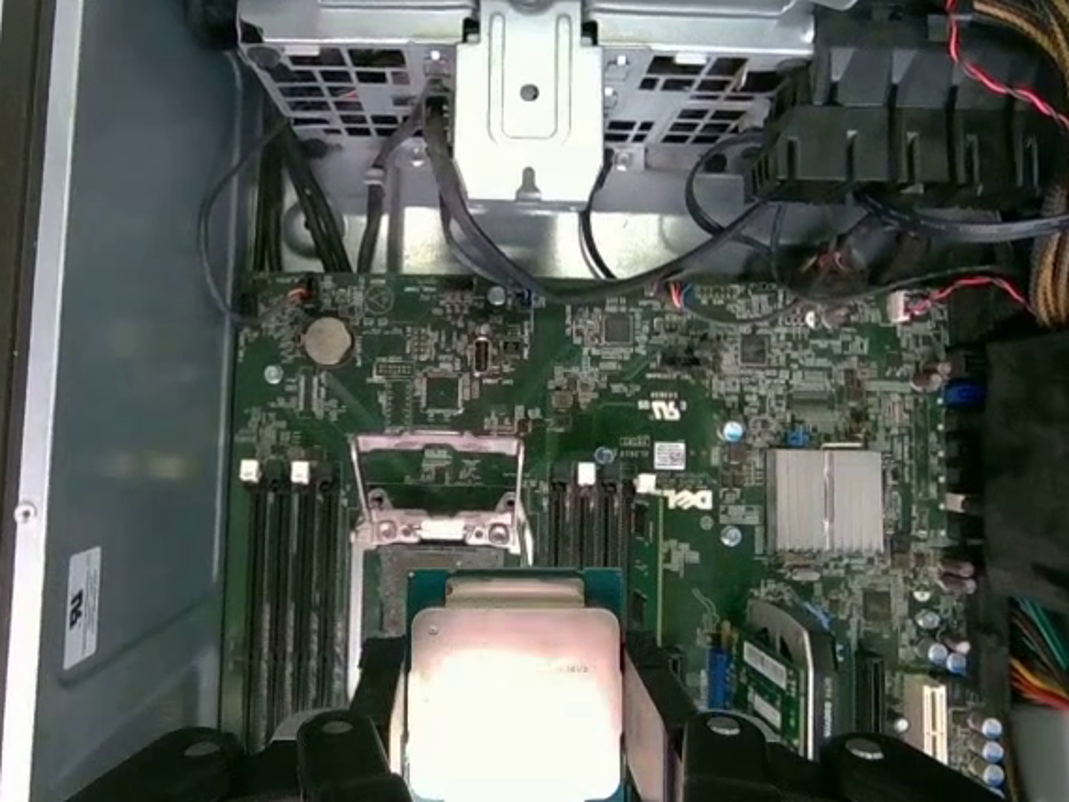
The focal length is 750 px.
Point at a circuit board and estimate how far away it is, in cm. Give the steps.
Pixel: (649, 412)
Opposite edges: (229, 503), (945, 526)
Size in the image = √((945 - 229)² + (526 - 503)²) = 716 px
Physical size ≈ 30.0 cm
Depth = focal length · physical size / size in the image = 750 · 30.0 / 716 = 31.4 cm
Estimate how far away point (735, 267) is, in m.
0.332
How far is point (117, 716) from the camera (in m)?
0.224
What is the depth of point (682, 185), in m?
0.337
